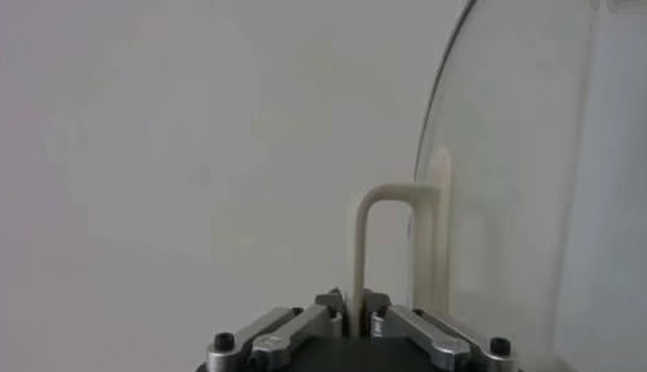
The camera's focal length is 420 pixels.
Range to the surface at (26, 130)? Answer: 586mm.
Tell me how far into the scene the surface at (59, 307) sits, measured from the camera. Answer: 579mm.
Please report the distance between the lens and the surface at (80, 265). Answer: 574mm.
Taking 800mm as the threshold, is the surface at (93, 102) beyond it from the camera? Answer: No.
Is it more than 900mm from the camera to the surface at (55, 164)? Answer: No.
